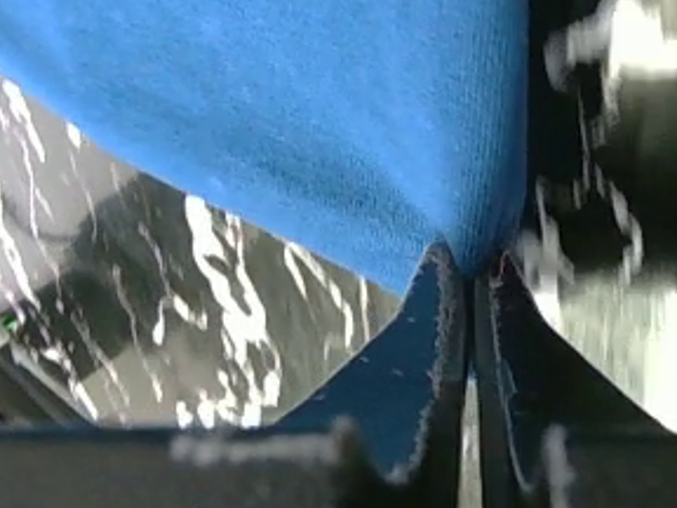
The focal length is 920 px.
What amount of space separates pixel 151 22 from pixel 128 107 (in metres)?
0.03

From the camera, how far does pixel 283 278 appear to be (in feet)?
0.72

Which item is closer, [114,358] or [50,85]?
[50,85]

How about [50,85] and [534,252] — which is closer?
[534,252]

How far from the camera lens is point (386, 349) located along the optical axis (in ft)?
0.33

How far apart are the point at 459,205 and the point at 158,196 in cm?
12.7

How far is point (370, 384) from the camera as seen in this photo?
9.2cm

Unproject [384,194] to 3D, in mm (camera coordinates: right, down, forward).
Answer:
(8, -10, 157)

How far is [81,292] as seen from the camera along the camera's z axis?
0.35 metres

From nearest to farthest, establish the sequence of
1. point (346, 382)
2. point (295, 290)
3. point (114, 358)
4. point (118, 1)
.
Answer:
point (346, 382) < point (118, 1) < point (295, 290) < point (114, 358)

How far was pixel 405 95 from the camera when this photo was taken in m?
0.14

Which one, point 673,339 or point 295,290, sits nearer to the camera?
point 673,339

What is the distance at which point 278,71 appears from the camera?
0.16 meters

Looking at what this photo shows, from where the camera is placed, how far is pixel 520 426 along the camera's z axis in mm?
79

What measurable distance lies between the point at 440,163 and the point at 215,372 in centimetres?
17.3

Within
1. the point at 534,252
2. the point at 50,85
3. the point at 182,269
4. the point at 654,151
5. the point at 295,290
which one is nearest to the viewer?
the point at 654,151

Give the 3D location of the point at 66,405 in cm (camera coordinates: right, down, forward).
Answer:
(-12.9, 7.2, 48.0)

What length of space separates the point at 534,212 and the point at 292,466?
0.11 metres

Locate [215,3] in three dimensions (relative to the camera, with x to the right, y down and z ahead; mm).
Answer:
(-22, -44, 164)

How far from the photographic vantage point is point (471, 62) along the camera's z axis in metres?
0.12

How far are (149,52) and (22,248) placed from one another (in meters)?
0.21

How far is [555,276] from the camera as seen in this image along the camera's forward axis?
14.4cm

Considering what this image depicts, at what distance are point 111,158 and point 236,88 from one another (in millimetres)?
90
